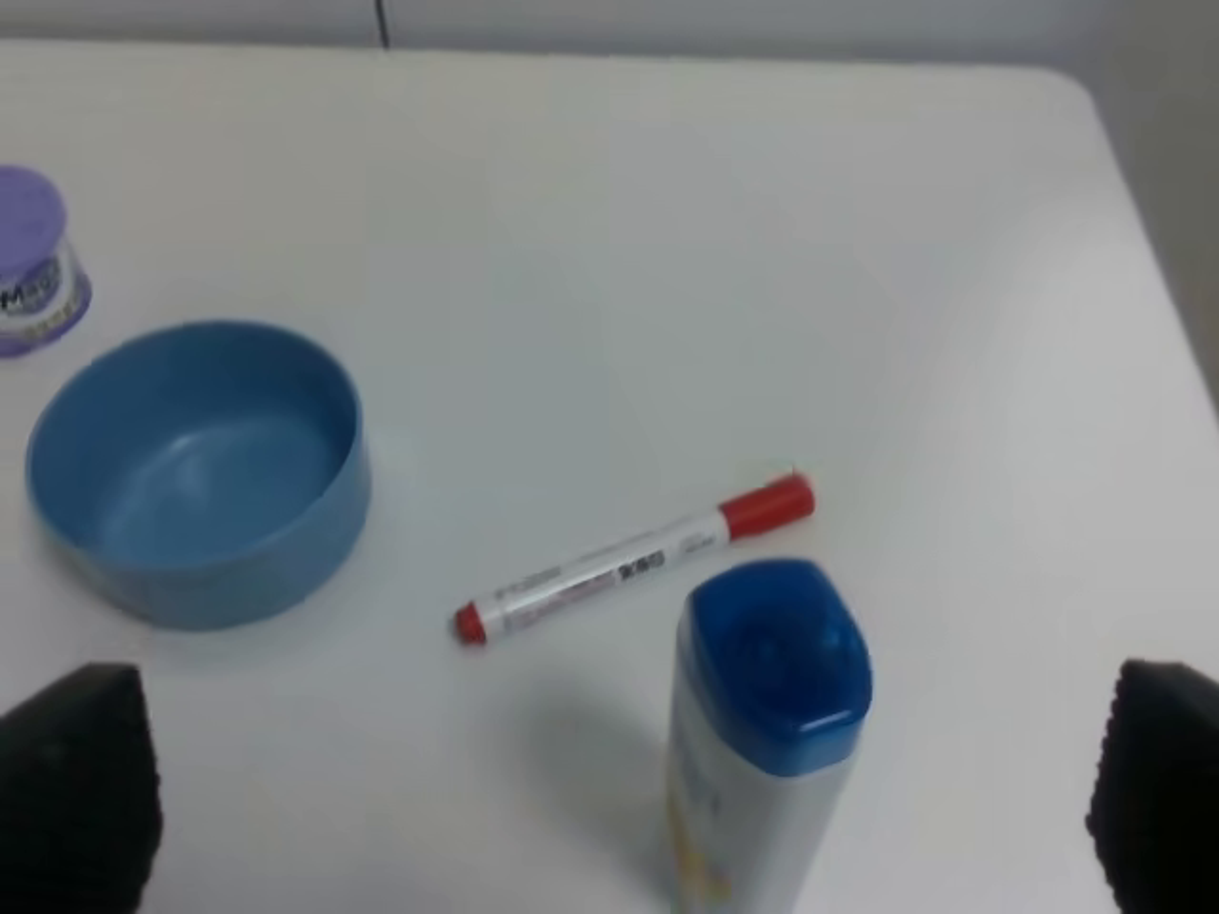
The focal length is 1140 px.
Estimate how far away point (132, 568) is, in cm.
35.7
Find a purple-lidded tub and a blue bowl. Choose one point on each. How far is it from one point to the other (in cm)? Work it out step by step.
Purple-lidded tub: at (35, 258), depth ≈ 45.8 cm
Blue bowl: at (193, 467), depth ≈ 44.2 cm
Gap in the image plane ≈ 10.7 cm
Depth gap = 45.8 − 44.2 = 1.6 cm
Distance = √(gap in the image plane² + depth gap²) = √(10.7² + 1.6²) = 10.8 cm
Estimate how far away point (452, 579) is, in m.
0.414
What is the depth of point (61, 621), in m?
0.402
